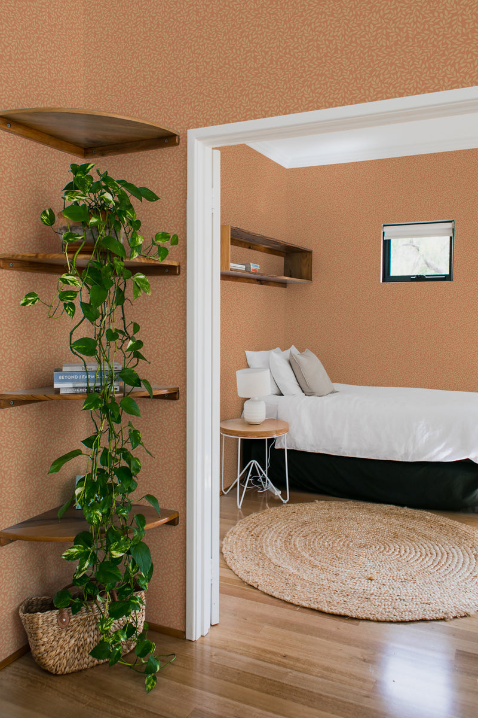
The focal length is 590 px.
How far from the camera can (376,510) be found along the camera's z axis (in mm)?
3969

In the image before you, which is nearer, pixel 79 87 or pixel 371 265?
pixel 79 87

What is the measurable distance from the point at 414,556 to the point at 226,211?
2.76 metres

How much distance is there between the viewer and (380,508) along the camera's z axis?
401cm

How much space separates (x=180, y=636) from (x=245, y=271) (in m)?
2.66

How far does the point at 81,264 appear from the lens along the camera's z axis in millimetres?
2404

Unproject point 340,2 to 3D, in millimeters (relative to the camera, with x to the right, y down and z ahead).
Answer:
(348, -1226, 2027)

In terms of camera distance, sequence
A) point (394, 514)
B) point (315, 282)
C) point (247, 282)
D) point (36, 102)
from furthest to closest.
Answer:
point (315, 282), point (247, 282), point (394, 514), point (36, 102)

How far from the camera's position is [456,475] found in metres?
3.86

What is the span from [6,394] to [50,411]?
0.31 meters

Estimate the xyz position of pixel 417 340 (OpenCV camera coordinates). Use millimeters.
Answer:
(1686, -172, 5570)

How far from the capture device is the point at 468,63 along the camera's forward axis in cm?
186

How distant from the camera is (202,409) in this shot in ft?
7.84

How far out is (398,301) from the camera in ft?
18.5

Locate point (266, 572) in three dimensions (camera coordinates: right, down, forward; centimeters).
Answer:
(14, 110, 305)

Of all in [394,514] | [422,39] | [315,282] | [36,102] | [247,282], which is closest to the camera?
[422,39]

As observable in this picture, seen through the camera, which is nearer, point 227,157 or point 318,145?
point 227,157

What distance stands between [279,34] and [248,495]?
10.2 ft

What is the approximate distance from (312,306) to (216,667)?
4179 mm

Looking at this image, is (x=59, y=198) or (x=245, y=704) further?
(x=59, y=198)

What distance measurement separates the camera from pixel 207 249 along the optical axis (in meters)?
2.38

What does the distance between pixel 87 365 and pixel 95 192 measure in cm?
68

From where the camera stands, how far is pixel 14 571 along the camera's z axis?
229cm
